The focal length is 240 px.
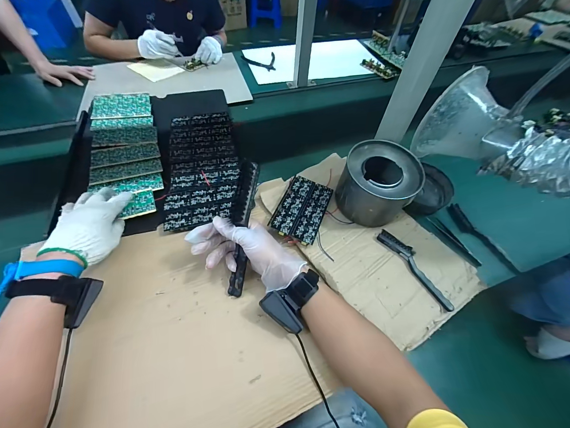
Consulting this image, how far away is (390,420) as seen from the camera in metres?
0.305

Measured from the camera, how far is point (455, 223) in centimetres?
52.5

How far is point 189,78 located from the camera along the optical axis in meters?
0.820

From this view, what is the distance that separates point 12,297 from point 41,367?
96 mm

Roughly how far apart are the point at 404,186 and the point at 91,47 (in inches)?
44.29

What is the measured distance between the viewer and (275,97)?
0.796 m

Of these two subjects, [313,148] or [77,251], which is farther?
[313,148]

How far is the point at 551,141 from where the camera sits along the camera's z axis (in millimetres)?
365

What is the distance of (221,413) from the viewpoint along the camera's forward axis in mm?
338

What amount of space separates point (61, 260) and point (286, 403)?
373 millimetres

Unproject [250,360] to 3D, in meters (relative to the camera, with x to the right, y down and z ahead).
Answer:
(-0.052, 0.218, 0.364)

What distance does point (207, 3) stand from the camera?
0.915 metres

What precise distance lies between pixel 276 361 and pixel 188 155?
476mm

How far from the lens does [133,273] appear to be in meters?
0.417

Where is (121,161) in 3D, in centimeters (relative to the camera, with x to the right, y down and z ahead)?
(-37.1, -11.9, 55.4)

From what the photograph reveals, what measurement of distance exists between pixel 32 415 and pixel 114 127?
576mm

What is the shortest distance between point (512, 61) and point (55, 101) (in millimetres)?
1769

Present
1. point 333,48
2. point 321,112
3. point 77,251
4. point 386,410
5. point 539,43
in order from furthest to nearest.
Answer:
point 539,43
point 333,48
point 321,112
point 77,251
point 386,410

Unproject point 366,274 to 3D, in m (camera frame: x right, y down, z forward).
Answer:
(0.151, 0.111, 0.447)

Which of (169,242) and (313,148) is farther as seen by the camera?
(313,148)

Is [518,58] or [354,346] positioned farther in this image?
[518,58]

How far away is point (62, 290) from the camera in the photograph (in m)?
0.322

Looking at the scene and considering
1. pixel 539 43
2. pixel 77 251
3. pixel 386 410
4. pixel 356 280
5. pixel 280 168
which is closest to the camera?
pixel 386 410
